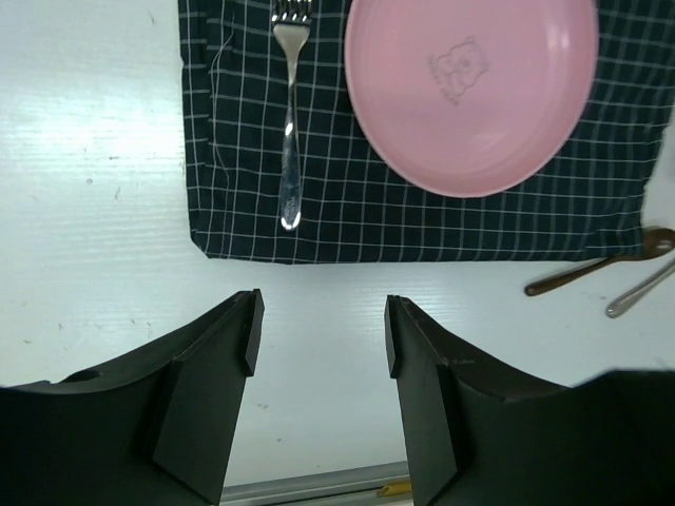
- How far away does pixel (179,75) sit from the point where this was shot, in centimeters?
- approx. 28.4 centimeters
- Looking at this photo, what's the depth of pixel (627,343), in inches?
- approx. 17.4 inches
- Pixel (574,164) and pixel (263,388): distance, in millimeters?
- approx. 335 millimeters
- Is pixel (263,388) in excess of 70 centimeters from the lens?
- no
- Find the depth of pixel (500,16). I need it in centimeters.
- approx. 31.3 centimeters
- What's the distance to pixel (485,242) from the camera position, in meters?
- approx. 0.350 meters
